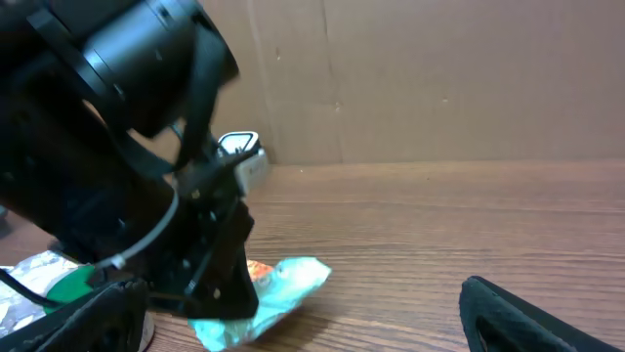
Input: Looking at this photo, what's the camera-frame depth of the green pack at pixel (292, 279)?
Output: The camera sees the green pack at pixel (292, 279) at a depth of 287 mm.
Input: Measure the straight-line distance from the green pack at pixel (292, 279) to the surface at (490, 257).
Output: Straight-line distance, the green pack at pixel (292, 279) to the surface at (490, 257): 231 mm.
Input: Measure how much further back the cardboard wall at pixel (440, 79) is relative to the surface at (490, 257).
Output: The offset in depth of the cardboard wall at pixel (440, 79) relative to the surface at (490, 257) is 182 mm.
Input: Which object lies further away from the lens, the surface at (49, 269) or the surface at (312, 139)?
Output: For the surface at (49, 269) versus the surface at (312, 139), the deeper object is the surface at (312, 139).
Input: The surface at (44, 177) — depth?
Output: The range from the camera to the surface at (44, 177) is 135 mm.
